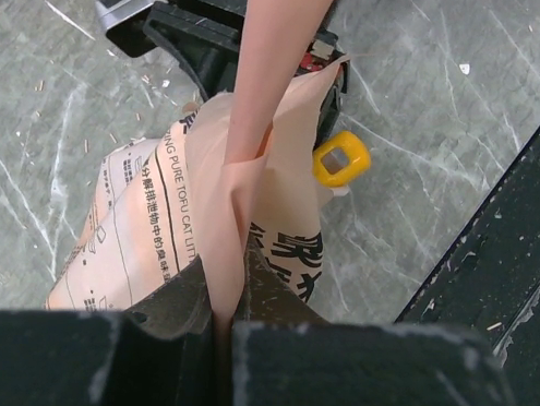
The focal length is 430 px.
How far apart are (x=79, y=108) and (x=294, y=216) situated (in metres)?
0.270

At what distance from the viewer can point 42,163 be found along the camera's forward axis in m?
0.336

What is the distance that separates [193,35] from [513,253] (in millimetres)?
273

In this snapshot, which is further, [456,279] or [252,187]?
[456,279]

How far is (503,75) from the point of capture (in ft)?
1.137

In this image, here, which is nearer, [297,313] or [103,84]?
[297,313]

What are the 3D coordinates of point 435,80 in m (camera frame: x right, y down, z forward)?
(0.134, -0.100, 0.346)

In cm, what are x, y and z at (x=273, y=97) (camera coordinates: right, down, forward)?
(0.1, -1.9, 7.8)

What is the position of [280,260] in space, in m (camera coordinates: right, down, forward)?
(0.004, 0.021, 0.160)

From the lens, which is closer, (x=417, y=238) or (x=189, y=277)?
(x=189, y=277)

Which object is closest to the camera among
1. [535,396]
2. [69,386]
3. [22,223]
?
[69,386]

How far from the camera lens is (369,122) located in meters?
0.340

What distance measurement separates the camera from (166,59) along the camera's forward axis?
0.351m

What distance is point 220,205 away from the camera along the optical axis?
0.090 m

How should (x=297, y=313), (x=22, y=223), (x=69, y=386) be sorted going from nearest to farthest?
(x=69, y=386)
(x=297, y=313)
(x=22, y=223)

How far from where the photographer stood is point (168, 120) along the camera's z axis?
34.2cm

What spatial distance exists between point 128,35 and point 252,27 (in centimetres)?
21.8

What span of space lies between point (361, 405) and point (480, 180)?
13.40 inches

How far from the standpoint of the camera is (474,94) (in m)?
0.344

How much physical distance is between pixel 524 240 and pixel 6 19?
1.520ft

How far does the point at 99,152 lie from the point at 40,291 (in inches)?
4.58

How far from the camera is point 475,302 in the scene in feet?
1.033

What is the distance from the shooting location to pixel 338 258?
32.2 centimetres
